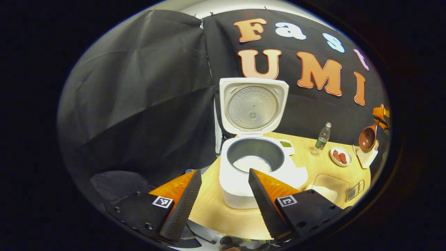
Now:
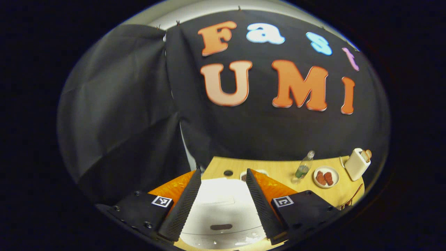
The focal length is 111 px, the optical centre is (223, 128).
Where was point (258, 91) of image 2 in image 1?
[286, 73]
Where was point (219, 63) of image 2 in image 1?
[254, 49]
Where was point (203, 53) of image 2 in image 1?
[240, 40]
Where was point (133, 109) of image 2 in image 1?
[179, 77]
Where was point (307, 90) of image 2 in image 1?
[325, 77]
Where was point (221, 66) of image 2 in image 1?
[255, 51]
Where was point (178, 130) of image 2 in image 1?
[212, 101]
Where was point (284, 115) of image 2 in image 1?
[306, 95]
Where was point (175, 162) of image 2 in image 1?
[204, 132]
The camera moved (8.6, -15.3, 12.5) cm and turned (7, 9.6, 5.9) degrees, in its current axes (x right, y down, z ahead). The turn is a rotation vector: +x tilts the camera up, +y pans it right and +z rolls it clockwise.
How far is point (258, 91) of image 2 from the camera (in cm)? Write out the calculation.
Match in image 1: (286, 73)
Lens distortion: too large to triangulate
Depth by eye ≈ 58.5 cm
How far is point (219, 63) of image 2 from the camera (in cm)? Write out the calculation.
Match in image 1: (254, 49)
Lens distortion: too large to triangulate
Depth by eye ≈ 60.0 cm
